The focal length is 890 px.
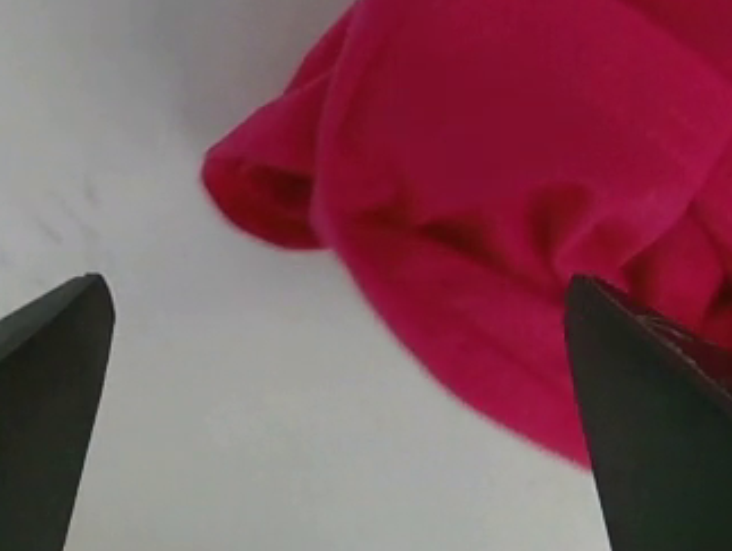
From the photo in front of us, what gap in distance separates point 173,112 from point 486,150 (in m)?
0.092

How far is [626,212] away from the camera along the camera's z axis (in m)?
0.198

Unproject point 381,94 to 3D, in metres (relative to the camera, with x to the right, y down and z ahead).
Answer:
(0.003, -0.041, 0.196)

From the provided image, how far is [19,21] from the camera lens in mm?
234

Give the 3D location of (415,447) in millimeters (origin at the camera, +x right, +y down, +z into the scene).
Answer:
(15, 53, 281)

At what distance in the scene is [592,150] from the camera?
19.5 cm

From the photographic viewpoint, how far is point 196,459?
29.9cm

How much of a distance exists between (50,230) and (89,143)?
0.033 metres

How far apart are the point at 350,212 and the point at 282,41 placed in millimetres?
53

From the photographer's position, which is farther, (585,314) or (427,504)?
(427,504)

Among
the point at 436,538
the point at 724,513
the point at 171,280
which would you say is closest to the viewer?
the point at 724,513

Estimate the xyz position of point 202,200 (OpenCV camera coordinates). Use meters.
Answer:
(-0.046, -0.022, 0.251)

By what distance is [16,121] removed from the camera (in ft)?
0.818

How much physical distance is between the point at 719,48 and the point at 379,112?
0.078m

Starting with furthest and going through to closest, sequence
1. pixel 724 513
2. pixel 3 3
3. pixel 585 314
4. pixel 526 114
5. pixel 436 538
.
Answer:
pixel 436 538 > pixel 3 3 > pixel 526 114 > pixel 585 314 > pixel 724 513

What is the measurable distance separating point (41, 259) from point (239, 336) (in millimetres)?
65

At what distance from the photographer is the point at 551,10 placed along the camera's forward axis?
7.45 inches

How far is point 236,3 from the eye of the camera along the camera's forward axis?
0.222m

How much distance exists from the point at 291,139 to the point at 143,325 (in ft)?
0.330

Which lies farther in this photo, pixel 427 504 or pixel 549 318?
pixel 427 504

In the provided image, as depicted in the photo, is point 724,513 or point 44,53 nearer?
point 724,513

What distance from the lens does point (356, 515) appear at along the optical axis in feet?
0.980

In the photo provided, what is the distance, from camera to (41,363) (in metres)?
0.118
